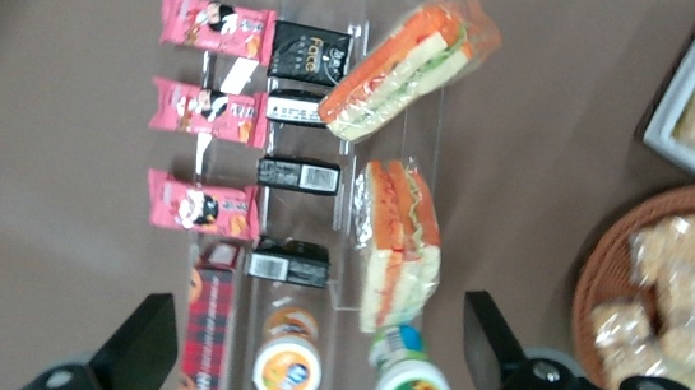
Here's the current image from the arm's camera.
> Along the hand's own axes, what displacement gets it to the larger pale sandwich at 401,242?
right 4.1 cm; down 5.0 cm; forward 18.1 cm
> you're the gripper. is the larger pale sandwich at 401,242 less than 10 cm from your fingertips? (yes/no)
no
